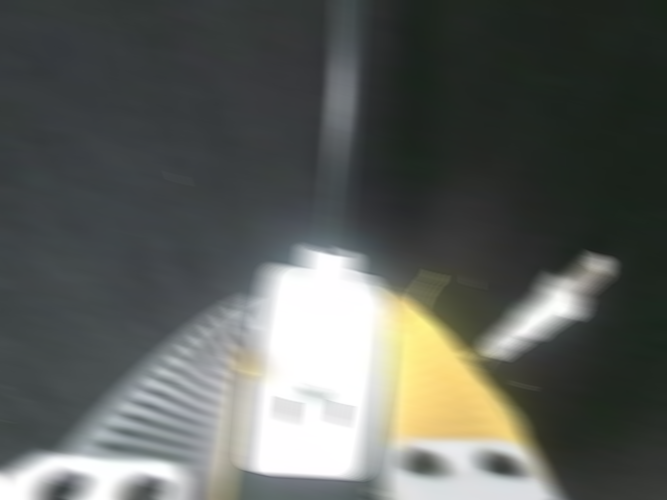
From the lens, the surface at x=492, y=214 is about 17.0 centimetres away.
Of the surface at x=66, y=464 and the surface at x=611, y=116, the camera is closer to the surface at x=66, y=464.
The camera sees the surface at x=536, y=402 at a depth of 20.2 centimetres.
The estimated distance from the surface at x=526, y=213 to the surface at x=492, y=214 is 1.2 centimetres.
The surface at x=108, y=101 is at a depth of 15.5 centimetres.
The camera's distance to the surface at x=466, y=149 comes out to 16.2 centimetres.
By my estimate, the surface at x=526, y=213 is 17.1 centimetres from the camera.
